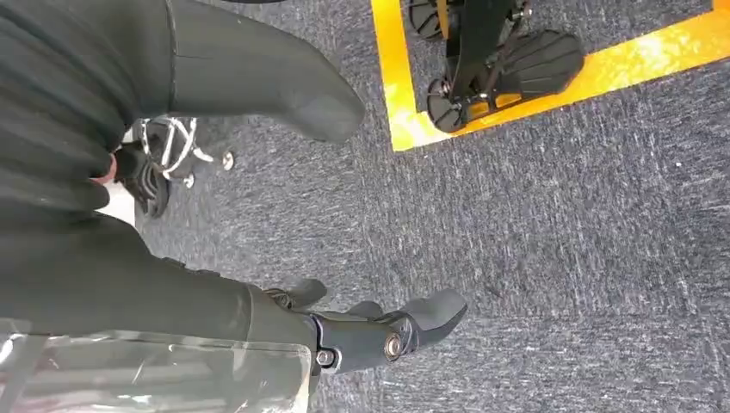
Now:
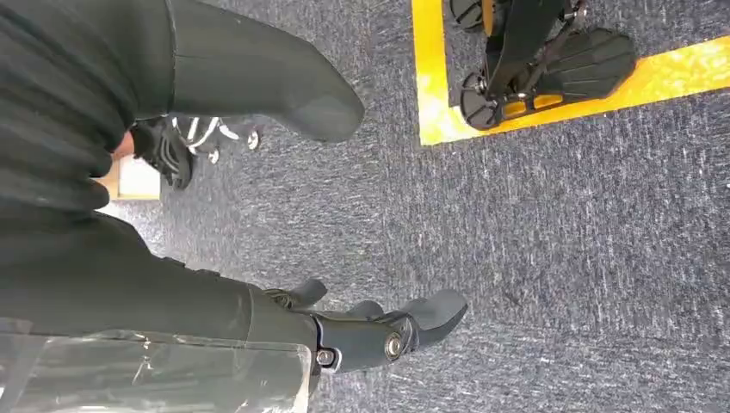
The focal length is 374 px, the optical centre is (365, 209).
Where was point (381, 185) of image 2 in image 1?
[358, 194]
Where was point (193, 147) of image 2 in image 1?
[167, 173]
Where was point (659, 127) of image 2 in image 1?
[611, 116]
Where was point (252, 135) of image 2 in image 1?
[227, 156]
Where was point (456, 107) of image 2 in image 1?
[424, 113]
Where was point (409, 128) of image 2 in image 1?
[381, 136]
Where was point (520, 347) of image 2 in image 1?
[506, 338]
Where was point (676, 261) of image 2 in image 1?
[640, 239]
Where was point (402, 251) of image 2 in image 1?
[384, 257]
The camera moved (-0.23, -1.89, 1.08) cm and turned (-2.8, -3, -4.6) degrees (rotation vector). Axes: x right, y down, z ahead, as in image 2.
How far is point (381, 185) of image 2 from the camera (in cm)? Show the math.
In image 1: (358, 194)
Lens distortion: small
Without the rotation = (358, 194) rotated by (2.8, 3, 4.6) degrees = (380, 176)
Parallax in y = 176 - 185 = -9 px, too small to triangulate
Estimated depth ~ 74.0 cm
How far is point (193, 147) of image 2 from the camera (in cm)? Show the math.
In image 1: (167, 173)
Lens distortion: small
Without the rotation = (167, 173) rotated by (2.8, 3, 4.6) degrees = (194, 141)
Parallax in y = 141 - 147 = -6 px, too small to triangulate
Estimated depth ~ 112.7 cm
